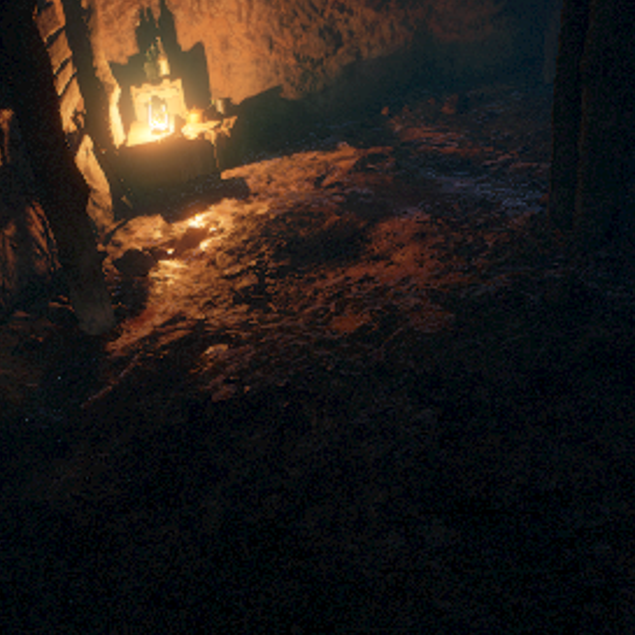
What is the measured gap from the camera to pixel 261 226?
24.3ft

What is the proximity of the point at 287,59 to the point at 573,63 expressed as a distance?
4.88m

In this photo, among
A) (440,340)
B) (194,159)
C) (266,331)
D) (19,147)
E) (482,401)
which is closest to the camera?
(482,401)

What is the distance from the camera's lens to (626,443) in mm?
4520

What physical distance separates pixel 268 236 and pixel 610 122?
114 inches

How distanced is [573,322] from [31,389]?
3.93 m

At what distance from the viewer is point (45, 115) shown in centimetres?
529

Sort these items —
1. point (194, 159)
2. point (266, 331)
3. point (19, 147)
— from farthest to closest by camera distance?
point (194, 159), point (19, 147), point (266, 331)

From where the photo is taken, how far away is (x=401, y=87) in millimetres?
11089

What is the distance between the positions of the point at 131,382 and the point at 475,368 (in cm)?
241

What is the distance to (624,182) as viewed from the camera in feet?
20.9

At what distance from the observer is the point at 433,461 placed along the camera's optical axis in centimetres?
447

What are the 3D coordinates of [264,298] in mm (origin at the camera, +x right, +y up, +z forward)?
(-492, 161, 6565)

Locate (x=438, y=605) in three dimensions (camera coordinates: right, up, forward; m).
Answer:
(0.54, -1.35, 3.63)

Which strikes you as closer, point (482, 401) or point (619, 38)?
point (482, 401)

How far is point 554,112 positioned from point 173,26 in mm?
5778

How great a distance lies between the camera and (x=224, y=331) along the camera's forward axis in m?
5.94

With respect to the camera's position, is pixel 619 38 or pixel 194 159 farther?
pixel 194 159

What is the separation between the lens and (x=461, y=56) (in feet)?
36.5

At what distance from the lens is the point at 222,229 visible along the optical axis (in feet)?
24.8

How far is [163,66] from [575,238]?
5.59m

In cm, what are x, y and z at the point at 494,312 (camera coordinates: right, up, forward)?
(120, 2, 568)

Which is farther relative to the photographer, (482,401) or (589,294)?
(589,294)
